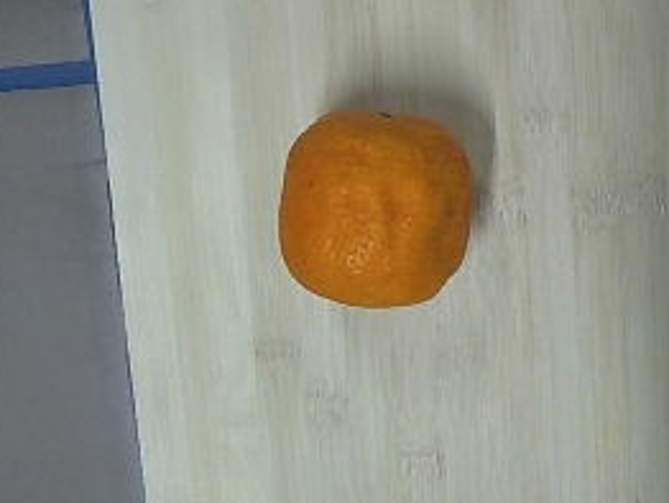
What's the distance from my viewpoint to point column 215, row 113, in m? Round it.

0.48 m

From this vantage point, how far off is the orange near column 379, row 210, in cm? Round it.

41 cm

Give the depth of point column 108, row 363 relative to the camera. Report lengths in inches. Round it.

21 in

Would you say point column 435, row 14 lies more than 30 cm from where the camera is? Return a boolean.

true

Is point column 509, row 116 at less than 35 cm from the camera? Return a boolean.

false

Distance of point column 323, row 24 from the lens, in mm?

467 mm

